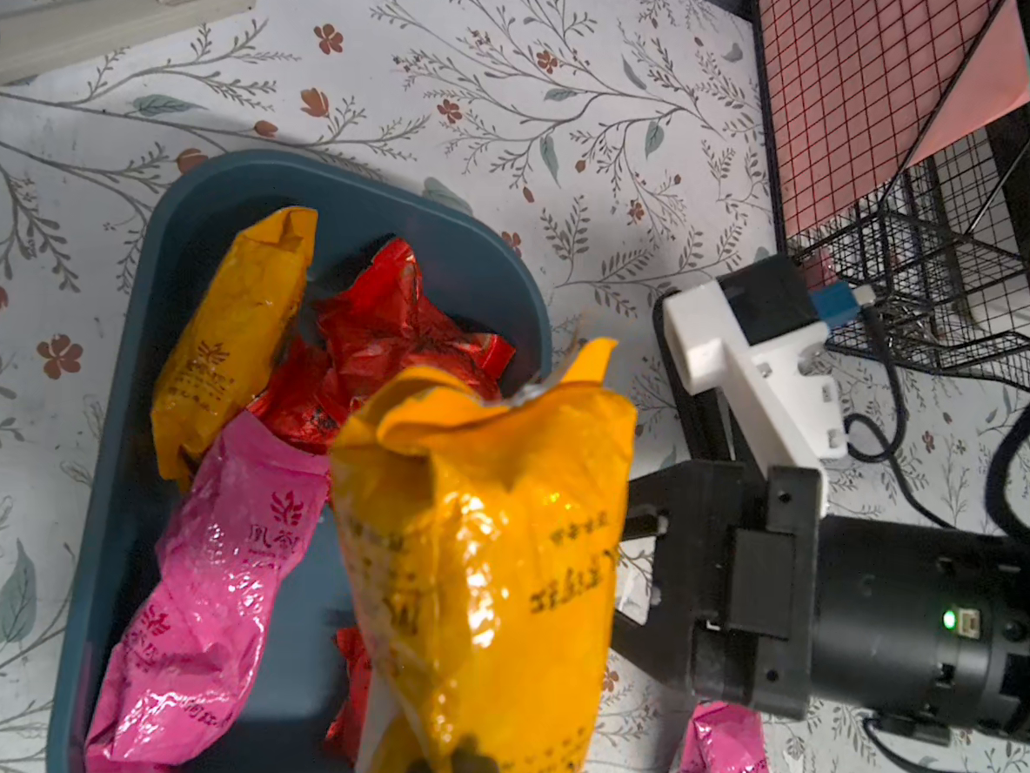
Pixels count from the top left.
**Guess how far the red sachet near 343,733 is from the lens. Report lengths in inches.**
9.6 in

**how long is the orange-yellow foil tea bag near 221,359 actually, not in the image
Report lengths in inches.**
4.3 in

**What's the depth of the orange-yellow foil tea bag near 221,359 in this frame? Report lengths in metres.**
0.208 m

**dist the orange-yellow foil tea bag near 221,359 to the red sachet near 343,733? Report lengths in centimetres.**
14.9 cm

